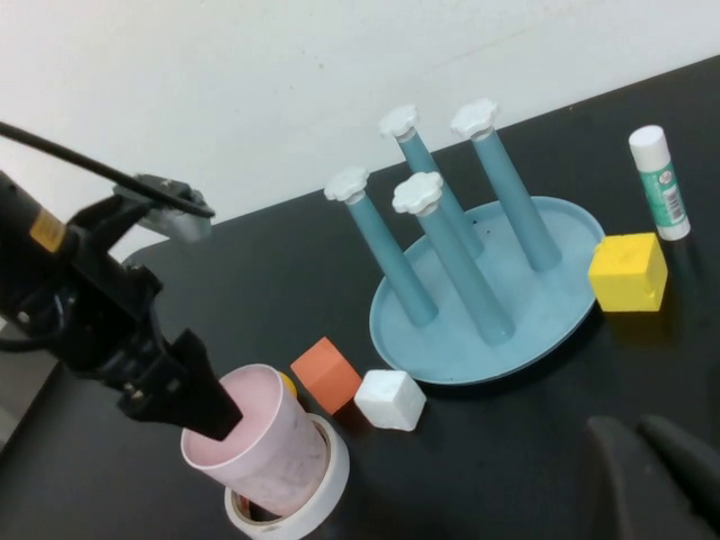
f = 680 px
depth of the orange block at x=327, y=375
About 42.9 cm
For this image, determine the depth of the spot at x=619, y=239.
About 39.6 cm
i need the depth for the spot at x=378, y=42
About 55.9 cm
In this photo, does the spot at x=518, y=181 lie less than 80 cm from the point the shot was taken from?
Yes
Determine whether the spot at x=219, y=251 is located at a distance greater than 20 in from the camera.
Yes
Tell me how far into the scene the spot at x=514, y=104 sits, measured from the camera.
About 57.9 cm
